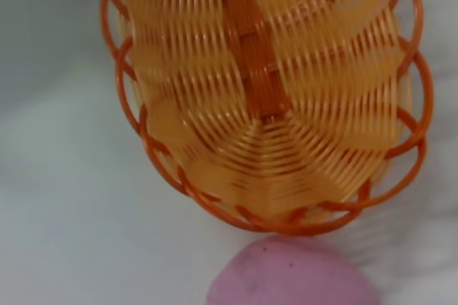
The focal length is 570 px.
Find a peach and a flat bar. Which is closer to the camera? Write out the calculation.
Peach: at (292, 277), depth ≈ 18.8 cm
Flat bar: at (254, 47), depth ≈ 25.9 cm
Compare the depths: 18.8 < 25.9
Closer to the camera: peach
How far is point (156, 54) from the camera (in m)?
0.250
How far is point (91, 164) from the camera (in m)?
0.255
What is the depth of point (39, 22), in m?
0.284
